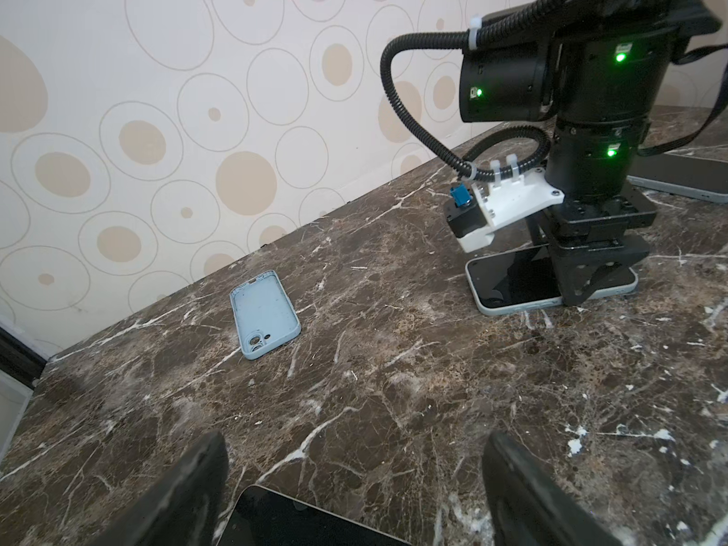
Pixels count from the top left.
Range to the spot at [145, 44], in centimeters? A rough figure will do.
40 cm

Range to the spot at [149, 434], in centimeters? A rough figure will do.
32 cm

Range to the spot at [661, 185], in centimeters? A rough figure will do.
40 cm

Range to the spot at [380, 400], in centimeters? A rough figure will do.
29 cm

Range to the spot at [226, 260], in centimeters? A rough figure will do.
58 cm

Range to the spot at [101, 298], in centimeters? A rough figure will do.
50 cm

